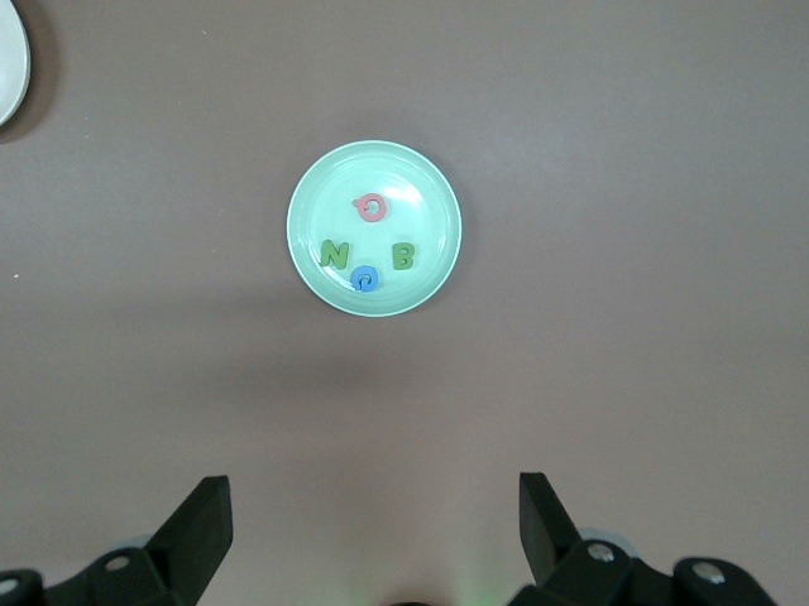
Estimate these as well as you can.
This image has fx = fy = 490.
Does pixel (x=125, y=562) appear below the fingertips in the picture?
Yes.
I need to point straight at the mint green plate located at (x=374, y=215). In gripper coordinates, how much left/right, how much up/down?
To center the mint green plate located at (x=374, y=215) on the tool axis, the gripper moves 0.023 m left and 0.116 m up.
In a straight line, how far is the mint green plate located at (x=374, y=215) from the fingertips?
The distance from the fingertips to the mint green plate is 0.441 m.
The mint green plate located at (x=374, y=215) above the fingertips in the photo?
Yes.
